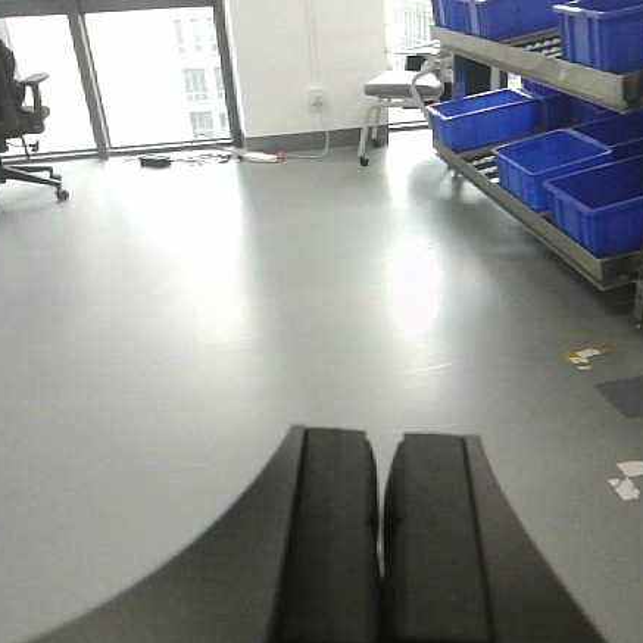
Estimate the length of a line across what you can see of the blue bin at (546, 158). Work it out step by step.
Real size ≈ 36.2 cm
Endpoints: (508, 189), (579, 133)
Size in the image = √((579 - 508)² + (189 - 133)²) = 90 px
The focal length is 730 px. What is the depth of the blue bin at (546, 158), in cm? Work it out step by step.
Depth = focal length × real size / size in the image = 730 × 36.2 / 90 = 293.6 cm
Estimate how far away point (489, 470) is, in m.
0.106
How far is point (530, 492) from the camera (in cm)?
157.8
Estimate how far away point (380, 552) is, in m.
0.089
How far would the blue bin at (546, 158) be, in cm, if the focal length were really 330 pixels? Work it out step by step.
Depth = focal length × real size / size in the image = 330 × 36.2 / 90 = 132.7 cm
